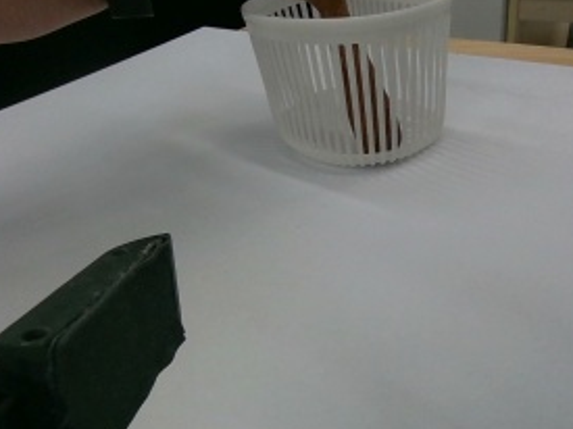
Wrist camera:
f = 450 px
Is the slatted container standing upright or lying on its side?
Standing upright.
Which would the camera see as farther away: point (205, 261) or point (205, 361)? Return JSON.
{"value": "point (205, 261)"}
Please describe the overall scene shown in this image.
A white plastic basket with vertical slats stands on a broad white surface, and a brown object is visible inside it. A dark gripper finger extends into view from the lower left. What appears to be part of a person's arm is visible at the upper left, against a dark background.
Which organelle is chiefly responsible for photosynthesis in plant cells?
The chloroplast is chiefly responsible for photosynthesis in plant cells.
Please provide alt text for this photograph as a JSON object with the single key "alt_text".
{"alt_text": "A white slatted plastic basket holding a brown object stands on a white surface, with a dark gripper finger in the foreground."}
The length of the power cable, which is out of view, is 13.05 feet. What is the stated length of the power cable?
13.05 feet.
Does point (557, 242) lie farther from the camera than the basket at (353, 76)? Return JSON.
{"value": false}
